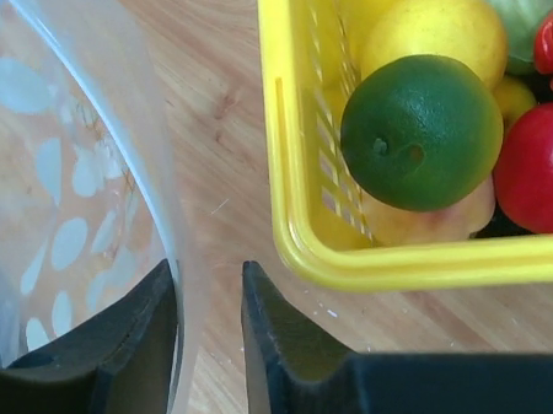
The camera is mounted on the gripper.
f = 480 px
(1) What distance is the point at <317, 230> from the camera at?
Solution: About 0.165 m
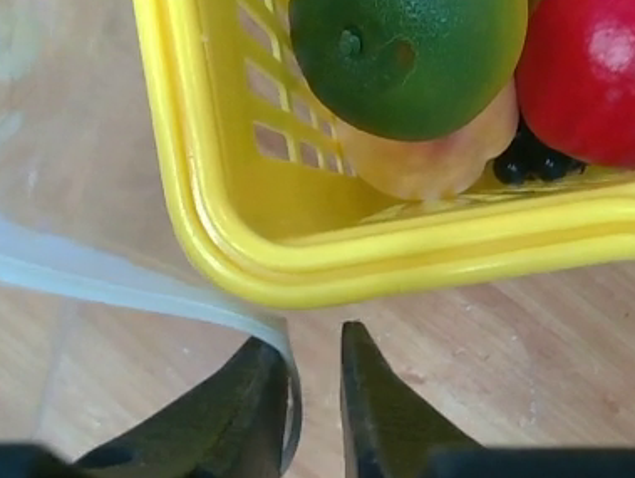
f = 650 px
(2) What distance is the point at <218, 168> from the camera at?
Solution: About 0.124 m
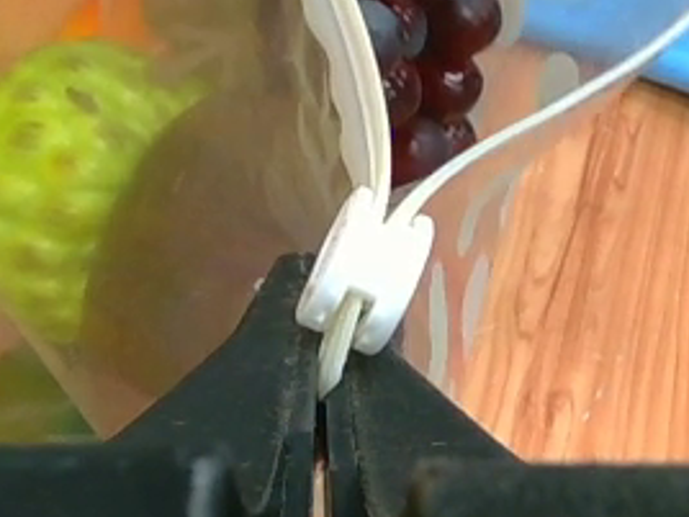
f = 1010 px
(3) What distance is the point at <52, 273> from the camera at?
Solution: About 0.217 m
